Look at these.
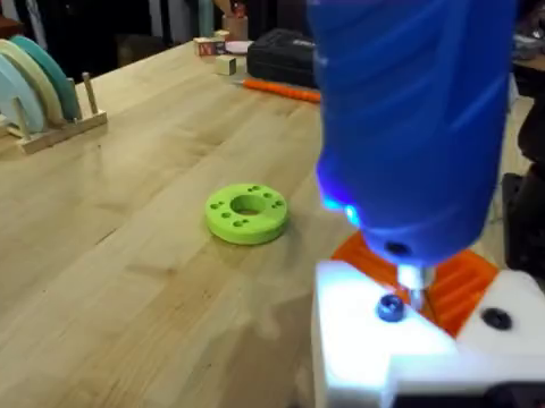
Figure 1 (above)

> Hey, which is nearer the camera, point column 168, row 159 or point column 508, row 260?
Point column 508, row 260
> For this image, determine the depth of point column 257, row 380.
30.1 centimeters
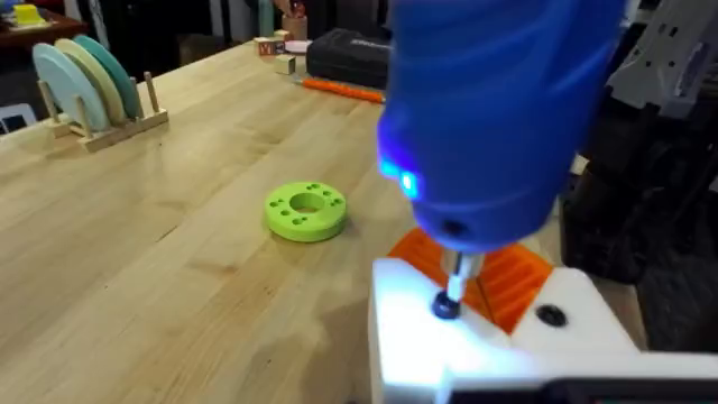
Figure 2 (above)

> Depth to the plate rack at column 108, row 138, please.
53.6 centimeters
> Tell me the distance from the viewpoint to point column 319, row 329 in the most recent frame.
33.5 centimeters
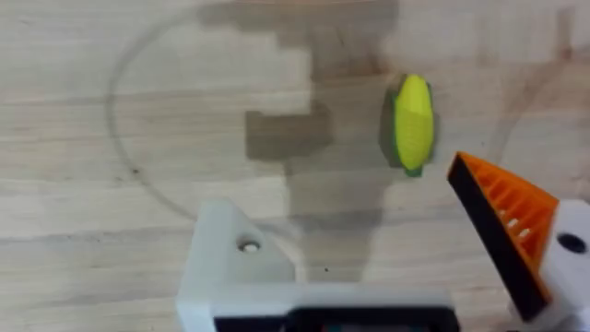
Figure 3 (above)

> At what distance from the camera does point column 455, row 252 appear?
30.0 centimeters
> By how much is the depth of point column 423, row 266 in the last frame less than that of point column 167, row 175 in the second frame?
19.2 centimeters
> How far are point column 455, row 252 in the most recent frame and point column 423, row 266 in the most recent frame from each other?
3.1 centimeters
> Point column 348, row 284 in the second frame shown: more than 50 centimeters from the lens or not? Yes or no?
No
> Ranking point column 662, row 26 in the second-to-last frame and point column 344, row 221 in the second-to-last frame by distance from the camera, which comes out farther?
Point column 344, row 221 in the second-to-last frame
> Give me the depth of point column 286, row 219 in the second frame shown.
41.4 centimeters
